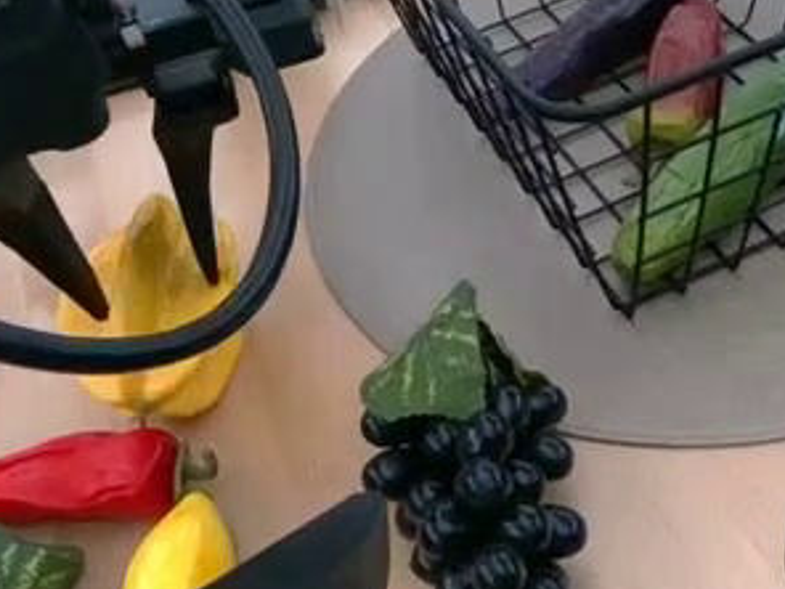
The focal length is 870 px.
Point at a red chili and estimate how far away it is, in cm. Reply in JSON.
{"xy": [99, 476], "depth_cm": 31.3}
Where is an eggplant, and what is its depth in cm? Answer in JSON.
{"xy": [605, 35], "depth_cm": 44.7}
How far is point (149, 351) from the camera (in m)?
0.187
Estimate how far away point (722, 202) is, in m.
0.357
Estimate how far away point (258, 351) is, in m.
0.379
